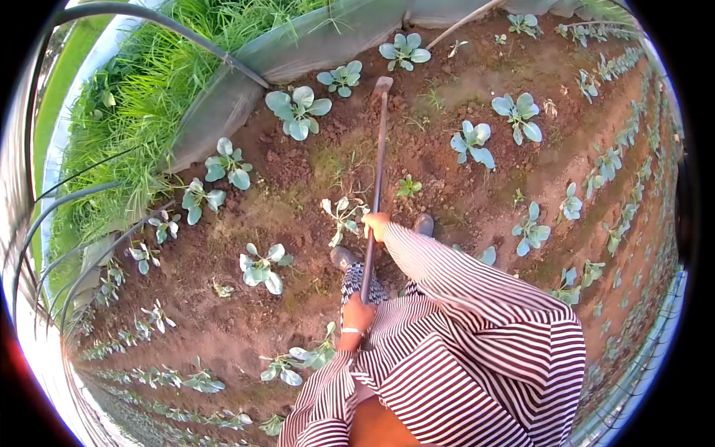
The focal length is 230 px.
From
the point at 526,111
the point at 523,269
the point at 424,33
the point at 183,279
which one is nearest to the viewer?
the point at 526,111

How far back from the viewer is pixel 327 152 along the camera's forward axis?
4.017 ft

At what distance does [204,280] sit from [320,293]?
2.593ft

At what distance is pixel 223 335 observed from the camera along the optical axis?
1.291 metres

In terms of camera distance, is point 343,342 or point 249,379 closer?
point 343,342

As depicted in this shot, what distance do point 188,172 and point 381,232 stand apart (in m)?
1.308

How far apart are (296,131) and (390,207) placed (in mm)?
605

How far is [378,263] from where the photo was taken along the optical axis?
1.226 m

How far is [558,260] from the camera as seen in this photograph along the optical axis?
996mm

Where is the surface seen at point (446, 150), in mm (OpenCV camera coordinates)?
(532, -327, 1081)

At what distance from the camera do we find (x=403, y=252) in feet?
1.567

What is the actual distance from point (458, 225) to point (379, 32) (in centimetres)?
117.8

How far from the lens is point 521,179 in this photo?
1.088m

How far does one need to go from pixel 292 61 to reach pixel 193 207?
0.980m

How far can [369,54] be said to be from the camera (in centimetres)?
106.4

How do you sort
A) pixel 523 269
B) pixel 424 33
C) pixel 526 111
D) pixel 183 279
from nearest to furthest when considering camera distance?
pixel 526 111 < pixel 424 33 < pixel 523 269 < pixel 183 279

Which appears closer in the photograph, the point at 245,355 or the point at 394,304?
the point at 394,304

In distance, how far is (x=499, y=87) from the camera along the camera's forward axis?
3.336 feet

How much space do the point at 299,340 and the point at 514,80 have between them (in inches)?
83.82

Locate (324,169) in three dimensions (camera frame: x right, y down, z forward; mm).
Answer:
(-110, -239, 1231)

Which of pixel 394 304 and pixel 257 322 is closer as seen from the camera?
pixel 394 304

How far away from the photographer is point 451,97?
3.591 feet

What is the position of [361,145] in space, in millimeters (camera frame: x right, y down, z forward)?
(87, -361, 1185)
